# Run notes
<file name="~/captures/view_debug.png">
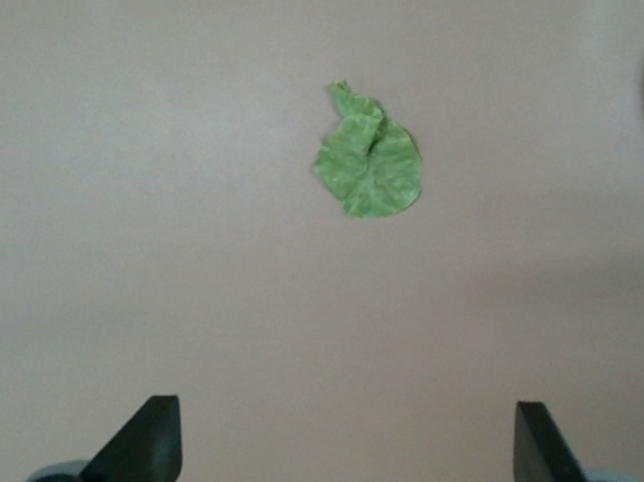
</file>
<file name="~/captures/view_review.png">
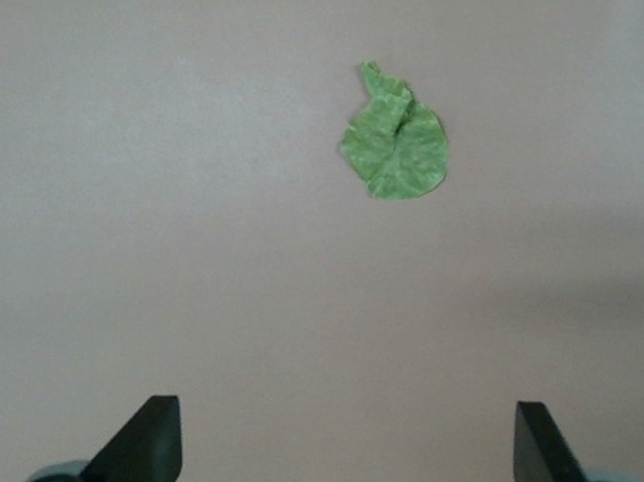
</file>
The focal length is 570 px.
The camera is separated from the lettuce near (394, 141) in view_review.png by 24 in.
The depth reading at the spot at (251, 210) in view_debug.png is 25 in.
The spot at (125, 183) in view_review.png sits 26 in from the camera.
